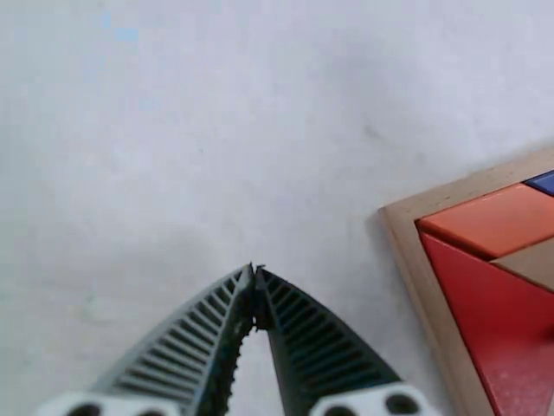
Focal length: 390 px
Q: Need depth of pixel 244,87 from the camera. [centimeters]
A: 17.6
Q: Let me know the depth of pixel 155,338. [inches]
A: 3.7
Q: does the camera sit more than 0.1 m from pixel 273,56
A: Yes.
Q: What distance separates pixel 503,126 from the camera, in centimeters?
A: 18.1
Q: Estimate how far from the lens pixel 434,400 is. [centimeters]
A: 15.2
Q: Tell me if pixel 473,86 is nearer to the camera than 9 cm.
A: No.
